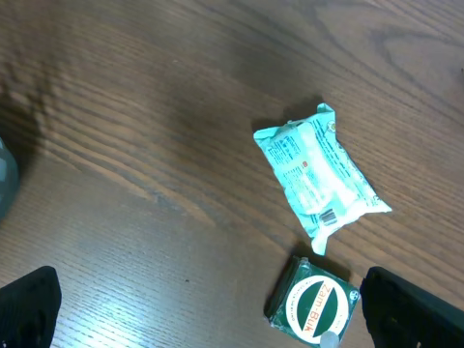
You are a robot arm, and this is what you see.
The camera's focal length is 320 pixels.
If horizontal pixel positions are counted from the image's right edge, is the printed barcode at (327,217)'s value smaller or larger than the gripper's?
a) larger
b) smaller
b) smaller
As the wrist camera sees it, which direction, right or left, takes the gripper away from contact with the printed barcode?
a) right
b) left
b) left
